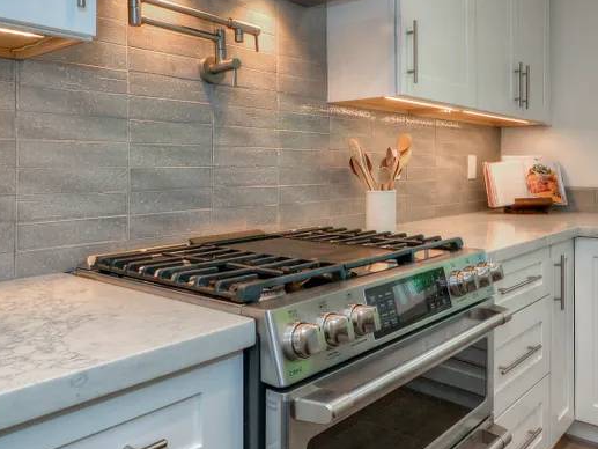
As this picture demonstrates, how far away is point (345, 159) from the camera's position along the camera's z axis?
2.05 m

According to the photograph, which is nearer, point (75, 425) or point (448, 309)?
point (75, 425)

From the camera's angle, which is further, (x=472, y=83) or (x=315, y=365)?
(x=472, y=83)

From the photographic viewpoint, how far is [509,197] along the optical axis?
2595 mm

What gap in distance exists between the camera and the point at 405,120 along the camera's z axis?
228cm

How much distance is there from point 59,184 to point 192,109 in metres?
0.40

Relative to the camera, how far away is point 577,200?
2625 millimetres

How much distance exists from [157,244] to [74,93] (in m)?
0.42

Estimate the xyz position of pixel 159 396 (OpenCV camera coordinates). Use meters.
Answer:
(-0.19, 0.24, 0.89)

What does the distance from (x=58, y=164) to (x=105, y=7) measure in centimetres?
40

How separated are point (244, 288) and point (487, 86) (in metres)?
1.58

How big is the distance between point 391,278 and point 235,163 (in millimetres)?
740

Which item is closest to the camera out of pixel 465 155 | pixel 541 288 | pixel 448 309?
pixel 448 309

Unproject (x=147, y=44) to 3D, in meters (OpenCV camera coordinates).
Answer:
(-0.38, -0.48, 1.53)

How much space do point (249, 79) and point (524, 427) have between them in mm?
1438

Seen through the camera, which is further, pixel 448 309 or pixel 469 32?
pixel 469 32

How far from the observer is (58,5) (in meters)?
1.09

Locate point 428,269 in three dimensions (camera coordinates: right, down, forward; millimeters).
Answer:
(303, 99, 1251)

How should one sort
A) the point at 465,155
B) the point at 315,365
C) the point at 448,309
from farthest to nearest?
1. the point at 465,155
2. the point at 448,309
3. the point at 315,365

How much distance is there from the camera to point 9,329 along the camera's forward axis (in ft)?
3.23

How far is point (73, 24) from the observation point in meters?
1.11

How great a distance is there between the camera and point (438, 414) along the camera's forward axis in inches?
50.6

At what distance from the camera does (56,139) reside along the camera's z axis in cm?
140
